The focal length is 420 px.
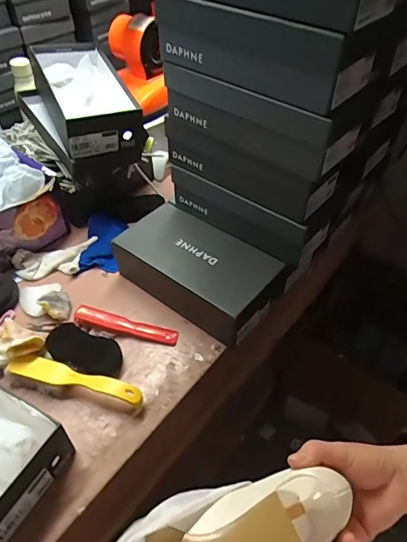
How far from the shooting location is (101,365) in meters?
0.712

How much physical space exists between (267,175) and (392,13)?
251mm

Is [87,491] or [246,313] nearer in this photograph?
[87,491]

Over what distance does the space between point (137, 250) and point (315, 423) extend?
2.775 feet

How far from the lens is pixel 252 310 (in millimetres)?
756

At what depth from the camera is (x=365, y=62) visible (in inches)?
20.88

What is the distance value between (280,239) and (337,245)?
484mm

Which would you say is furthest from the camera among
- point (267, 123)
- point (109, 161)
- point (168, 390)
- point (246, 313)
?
point (109, 161)

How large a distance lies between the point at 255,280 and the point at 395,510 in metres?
0.426

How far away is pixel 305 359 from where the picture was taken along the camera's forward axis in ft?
3.995

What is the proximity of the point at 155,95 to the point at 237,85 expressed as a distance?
474 mm

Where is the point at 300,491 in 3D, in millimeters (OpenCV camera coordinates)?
(79, 181, 346)

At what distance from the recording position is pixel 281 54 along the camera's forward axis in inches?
20.02

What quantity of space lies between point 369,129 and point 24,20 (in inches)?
34.78

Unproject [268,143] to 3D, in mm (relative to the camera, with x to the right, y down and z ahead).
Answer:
(94, -183, 606)

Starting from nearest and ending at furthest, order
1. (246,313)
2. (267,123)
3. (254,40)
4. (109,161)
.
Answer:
1. (254,40)
2. (267,123)
3. (246,313)
4. (109,161)

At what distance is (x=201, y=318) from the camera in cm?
75.5

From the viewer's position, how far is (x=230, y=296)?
725 millimetres

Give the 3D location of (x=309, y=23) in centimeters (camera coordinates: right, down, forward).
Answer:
(11.8, -27.6, 46.9)

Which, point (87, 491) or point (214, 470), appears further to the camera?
point (214, 470)

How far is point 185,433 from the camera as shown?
0.869 meters

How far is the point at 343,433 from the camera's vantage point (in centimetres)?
125.3

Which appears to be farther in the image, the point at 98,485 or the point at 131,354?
the point at 131,354
